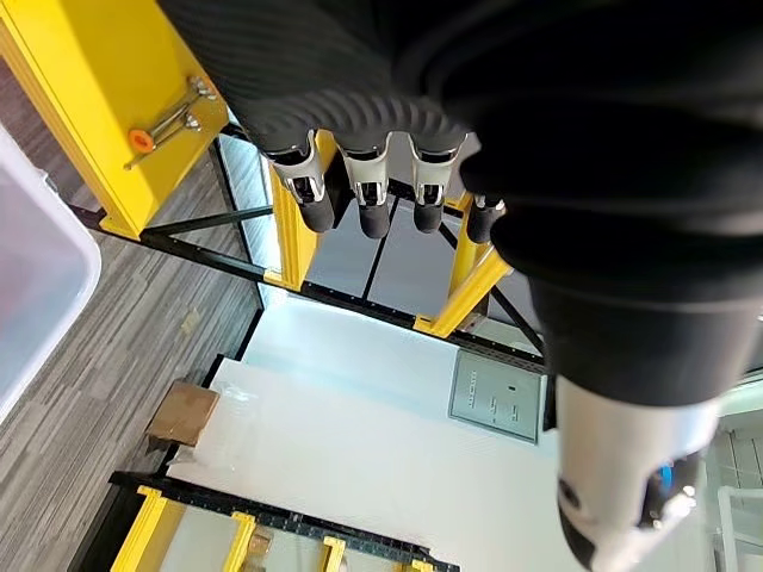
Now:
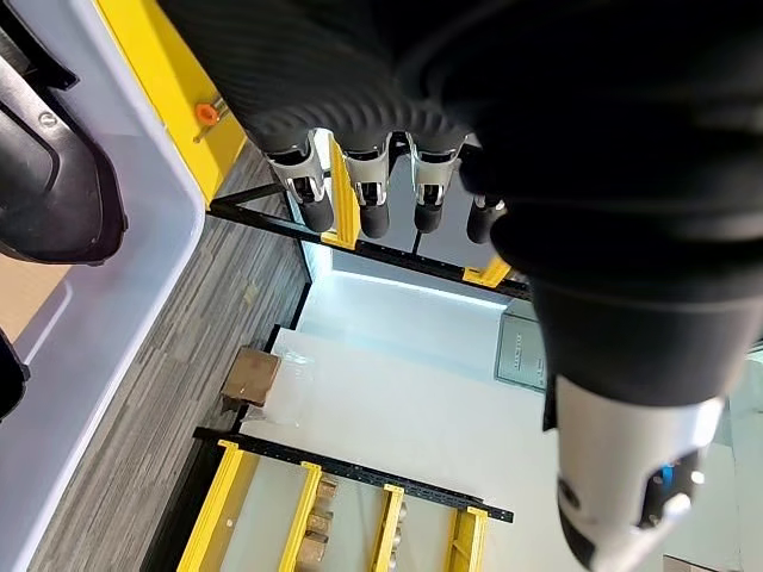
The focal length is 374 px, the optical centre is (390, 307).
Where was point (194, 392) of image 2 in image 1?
[114, 432]
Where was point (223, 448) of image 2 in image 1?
[143, 497]
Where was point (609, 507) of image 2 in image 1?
on the gripper
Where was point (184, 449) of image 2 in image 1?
[97, 497]
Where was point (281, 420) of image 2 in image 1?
[215, 463]
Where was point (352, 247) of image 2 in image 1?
[298, 288]
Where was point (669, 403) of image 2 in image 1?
on the gripper
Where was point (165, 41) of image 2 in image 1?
[96, 61]
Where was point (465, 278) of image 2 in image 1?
[416, 326]
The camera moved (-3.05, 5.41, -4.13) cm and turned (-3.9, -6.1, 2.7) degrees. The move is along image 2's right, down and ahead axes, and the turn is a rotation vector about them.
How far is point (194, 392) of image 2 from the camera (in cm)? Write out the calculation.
Match in image 1: (114, 432)
Lens distortion: small
Without the rotation = (114, 432) rotated by (3.9, 6.1, -2.7) degrees = (181, 408)
Disparity in y = 408 - 392 = 16 px
Pixels from centre = 408 - 307 = 101 px
Depth = (focal length * move down - pixels from centre * move ahead) / disparity = (374 * 5.41 - 101 * (-4.13)) / 16 = (2023.34 - (-417.13)) / 16 = 2440.47 / 16 = 152.5 cm
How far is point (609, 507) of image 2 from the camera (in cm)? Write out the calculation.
Match in image 1: it moves with the camera, so can't triangulate
Depth: about 6.5 cm
